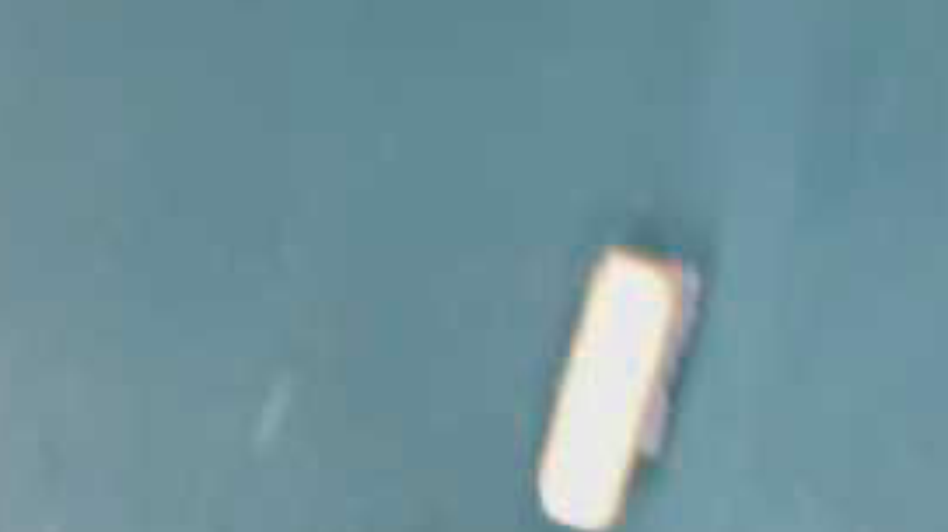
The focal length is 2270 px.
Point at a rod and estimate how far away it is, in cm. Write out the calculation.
Pixel: (617, 386)
Edge pixels: (577, 531), (653, 251)
Span in pixels = √((653 − 577)² + (531 − 251)²) = 290 px
Actual span ≈ 2.7 cm
Distance = focal length × actual span / span in pixels = 2270 × 2.7 / 290 = 21.1 cm
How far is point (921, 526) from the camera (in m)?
0.220
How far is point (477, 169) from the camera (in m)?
0.210
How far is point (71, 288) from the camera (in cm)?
21.0
